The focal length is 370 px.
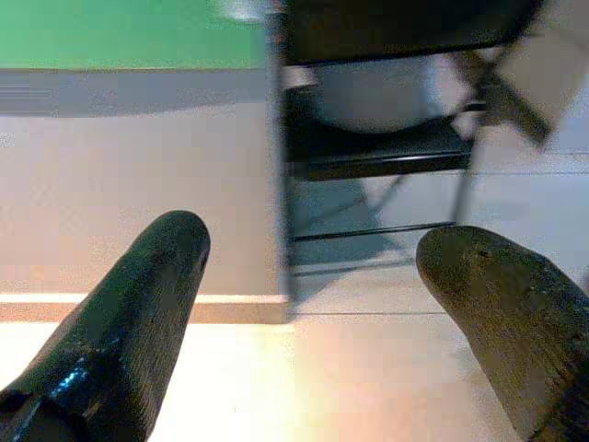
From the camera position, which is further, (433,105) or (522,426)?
(433,105)

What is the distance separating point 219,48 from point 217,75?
0.038 metres

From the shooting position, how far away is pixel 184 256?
0.084m

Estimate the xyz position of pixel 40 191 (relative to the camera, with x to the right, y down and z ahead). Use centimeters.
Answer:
(-43.1, -4.3, 62.7)

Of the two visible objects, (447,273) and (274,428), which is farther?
(274,428)

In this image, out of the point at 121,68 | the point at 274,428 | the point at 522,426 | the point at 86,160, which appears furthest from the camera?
the point at 274,428

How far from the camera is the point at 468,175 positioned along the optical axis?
33.08 inches

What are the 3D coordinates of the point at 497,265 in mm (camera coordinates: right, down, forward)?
(42, 10, 77)

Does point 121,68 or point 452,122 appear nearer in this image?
point 121,68

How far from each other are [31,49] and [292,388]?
2.391 feet

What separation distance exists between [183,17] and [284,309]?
626 mm

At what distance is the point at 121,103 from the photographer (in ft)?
1.679

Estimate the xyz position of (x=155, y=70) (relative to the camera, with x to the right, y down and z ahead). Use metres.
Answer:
(-0.176, -0.185, 0.470)

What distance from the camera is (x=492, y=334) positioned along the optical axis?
0.248 ft

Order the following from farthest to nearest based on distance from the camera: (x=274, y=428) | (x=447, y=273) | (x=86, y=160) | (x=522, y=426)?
(x=274, y=428) > (x=86, y=160) > (x=447, y=273) > (x=522, y=426)

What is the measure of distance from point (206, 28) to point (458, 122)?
653mm

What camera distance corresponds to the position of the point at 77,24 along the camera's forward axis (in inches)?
16.80

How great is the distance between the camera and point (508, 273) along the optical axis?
7.4 cm

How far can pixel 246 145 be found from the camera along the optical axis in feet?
1.842

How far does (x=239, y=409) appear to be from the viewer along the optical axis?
30.03 inches

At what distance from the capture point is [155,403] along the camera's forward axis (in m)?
0.074

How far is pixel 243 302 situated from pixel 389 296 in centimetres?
35.8

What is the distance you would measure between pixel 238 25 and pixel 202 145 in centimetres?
18.9
